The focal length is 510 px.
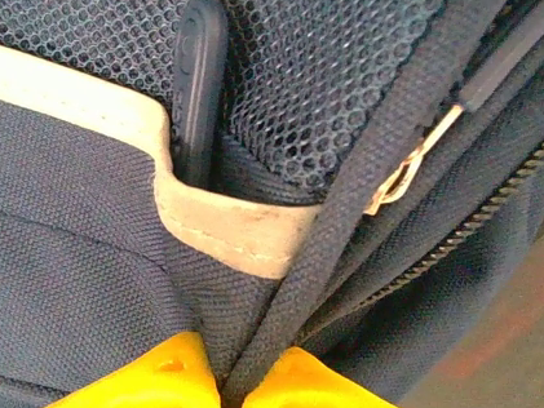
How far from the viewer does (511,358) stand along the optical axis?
0.158m

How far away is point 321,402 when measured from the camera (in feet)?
0.241

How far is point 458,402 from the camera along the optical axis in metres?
0.157

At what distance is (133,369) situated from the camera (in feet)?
0.254

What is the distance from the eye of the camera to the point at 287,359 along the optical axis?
0.279 ft

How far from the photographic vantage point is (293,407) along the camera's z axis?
7.4 cm

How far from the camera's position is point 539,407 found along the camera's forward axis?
161 millimetres
